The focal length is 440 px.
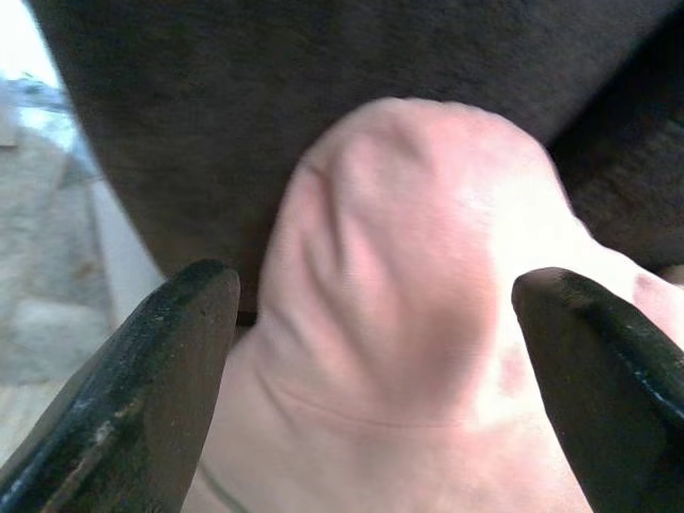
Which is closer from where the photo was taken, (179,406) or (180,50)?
(179,406)

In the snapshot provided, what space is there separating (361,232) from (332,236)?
14 millimetres

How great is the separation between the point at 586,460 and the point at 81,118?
195 millimetres

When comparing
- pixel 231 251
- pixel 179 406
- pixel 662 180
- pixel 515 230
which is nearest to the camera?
pixel 179 406

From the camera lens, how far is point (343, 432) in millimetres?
152

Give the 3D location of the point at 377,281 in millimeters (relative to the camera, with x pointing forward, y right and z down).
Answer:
(134, 11, 9)

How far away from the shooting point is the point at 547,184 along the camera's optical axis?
140 millimetres

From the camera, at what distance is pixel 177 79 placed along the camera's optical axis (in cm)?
14.9

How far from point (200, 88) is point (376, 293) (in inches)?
3.71

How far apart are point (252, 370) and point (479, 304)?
10.9 cm

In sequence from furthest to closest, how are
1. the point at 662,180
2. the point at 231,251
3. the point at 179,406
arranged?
the point at 231,251
the point at 662,180
the point at 179,406

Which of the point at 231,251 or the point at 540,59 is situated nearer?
the point at 540,59

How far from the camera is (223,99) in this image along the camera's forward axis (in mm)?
155

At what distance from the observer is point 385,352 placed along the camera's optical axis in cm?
13.6

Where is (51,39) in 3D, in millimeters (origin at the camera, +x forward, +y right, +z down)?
(141, -95, -70)

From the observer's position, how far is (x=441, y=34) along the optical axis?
135 millimetres

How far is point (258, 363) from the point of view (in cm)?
18.6

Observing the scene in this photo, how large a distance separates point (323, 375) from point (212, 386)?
0.240ft

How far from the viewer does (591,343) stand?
0.072 m

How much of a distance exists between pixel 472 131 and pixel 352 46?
47 millimetres

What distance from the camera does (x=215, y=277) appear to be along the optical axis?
8.8 cm

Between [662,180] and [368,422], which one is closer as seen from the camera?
[368,422]

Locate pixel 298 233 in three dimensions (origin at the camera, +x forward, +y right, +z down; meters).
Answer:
(0.162, -0.016, -0.007)
